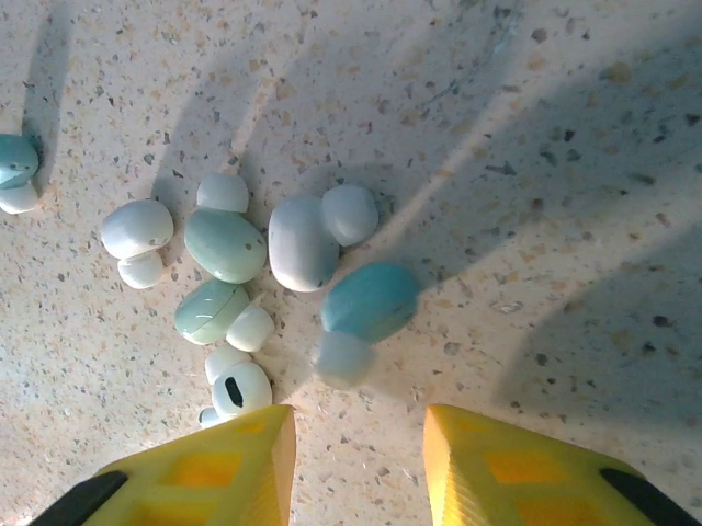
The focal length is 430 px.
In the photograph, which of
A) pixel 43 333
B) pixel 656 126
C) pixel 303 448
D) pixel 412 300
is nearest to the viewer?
pixel 656 126

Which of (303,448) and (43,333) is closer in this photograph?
(303,448)

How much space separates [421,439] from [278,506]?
3.9 centimetres

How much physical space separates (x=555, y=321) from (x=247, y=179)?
3.04 inches

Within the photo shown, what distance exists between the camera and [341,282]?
0.311 feet

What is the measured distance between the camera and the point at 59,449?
0.628 feet

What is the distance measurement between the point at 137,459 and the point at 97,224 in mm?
100

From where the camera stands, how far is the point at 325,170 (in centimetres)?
9.7

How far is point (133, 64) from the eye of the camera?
0.12m

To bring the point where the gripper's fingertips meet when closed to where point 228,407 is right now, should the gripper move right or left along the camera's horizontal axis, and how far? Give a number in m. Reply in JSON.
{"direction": "left", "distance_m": 0.033}

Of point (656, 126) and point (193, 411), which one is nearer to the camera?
point (656, 126)

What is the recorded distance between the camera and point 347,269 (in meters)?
0.10

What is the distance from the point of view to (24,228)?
163 millimetres

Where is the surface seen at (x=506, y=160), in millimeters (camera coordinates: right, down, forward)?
(28, -20, 79)

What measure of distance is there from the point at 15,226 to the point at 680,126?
20.8 centimetres

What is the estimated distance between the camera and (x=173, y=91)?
113 mm

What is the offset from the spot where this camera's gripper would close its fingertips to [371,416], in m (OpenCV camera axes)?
(0.003, 0.002, 0.013)

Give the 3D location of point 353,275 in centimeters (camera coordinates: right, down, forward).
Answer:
(0.0, 0.2, 9.3)

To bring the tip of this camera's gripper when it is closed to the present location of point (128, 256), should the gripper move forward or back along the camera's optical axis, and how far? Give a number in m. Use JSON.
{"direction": "forward", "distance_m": 0.026}

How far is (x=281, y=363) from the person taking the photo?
0.381ft

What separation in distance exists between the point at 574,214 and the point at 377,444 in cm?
7.0

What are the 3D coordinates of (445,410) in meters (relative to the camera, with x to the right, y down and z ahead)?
(0.018, 0.028, 0.085)

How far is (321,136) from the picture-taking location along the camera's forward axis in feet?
0.31

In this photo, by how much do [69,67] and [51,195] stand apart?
0.05m

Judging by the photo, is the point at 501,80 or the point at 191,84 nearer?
the point at 501,80

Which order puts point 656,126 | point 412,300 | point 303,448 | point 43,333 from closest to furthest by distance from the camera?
point 656,126, point 412,300, point 303,448, point 43,333

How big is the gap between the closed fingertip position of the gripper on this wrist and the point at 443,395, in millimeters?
20
